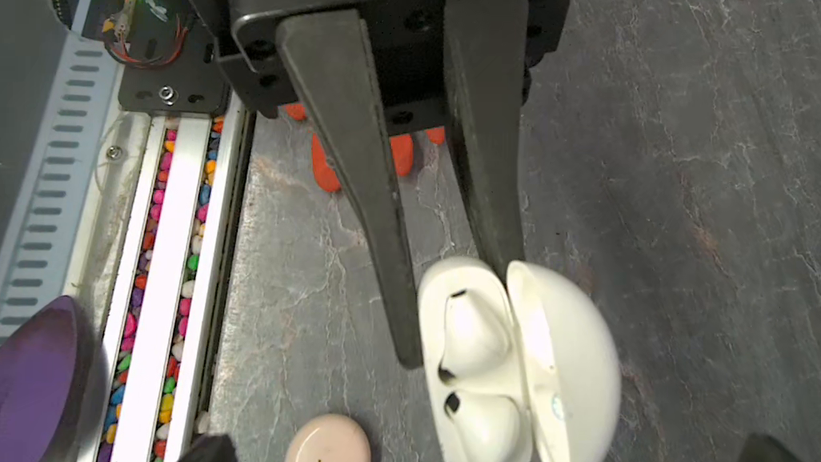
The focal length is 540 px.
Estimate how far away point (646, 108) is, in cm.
44.0
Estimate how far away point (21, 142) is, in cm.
36.6
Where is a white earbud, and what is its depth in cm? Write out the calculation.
Pixel: (484, 415)
Endpoints: (461, 440), (519, 412)
Apparent size = sqrt((519 - 461)**2 + (440 - 412)**2) = 64 px
Physical size ~ 1.3 cm
Distance = focal length * physical size / apparent size = 540 * 1.3 / 64 = 11.0 cm
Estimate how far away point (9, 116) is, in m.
0.371
